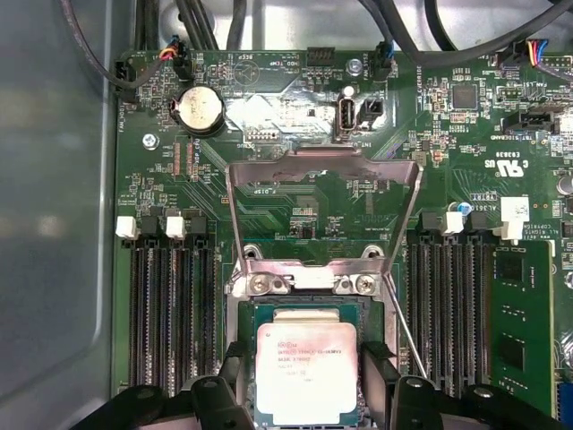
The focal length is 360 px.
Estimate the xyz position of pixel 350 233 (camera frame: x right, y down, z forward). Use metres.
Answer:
(0.030, 0.007, 0.162)

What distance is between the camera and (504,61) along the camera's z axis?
164 millimetres

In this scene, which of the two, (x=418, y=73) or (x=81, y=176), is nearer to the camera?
(x=81, y=176)

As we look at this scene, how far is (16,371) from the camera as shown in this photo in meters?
0.107

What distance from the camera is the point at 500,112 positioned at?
16.5cm

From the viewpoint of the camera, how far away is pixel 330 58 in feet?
0.537

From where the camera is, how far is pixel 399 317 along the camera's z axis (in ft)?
0.517

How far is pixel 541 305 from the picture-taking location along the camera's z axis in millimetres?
130

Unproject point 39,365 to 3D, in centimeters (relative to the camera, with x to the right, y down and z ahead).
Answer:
(-8.2, 4.9, 11.7)

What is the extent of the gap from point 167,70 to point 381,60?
0.321ft

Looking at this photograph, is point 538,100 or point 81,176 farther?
point 538,100

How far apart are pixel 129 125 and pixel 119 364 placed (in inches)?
4.27

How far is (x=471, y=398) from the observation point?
0.101m

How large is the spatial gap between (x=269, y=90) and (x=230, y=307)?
101 mm

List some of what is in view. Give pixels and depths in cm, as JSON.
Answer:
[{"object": "cpu cover", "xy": [313, 277], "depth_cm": 15.8}, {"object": "coin battery", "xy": [197, 109], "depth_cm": 15.9}]

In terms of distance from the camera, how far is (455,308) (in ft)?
0.517

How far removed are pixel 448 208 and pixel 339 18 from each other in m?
0.110

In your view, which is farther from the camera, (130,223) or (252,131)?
(252,131)
